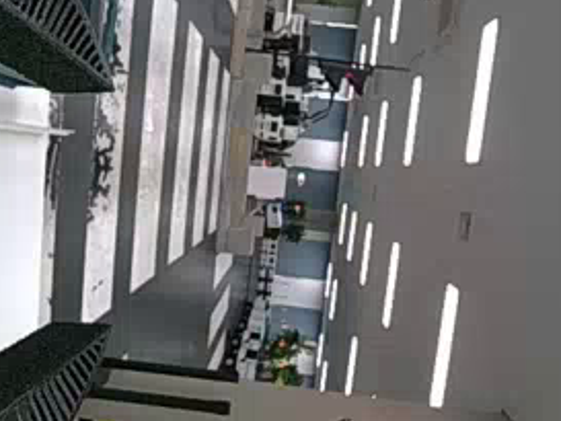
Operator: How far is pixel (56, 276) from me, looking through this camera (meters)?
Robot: 2.16 m.
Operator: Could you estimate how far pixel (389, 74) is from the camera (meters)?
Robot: Looks like 8.51 m.
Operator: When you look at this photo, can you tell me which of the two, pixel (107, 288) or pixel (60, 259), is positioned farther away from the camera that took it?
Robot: Pixel (107, 288) is the farther one.
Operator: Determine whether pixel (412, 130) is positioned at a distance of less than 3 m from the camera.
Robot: No
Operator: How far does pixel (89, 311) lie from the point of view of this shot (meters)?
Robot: Depth: 2.57 m.
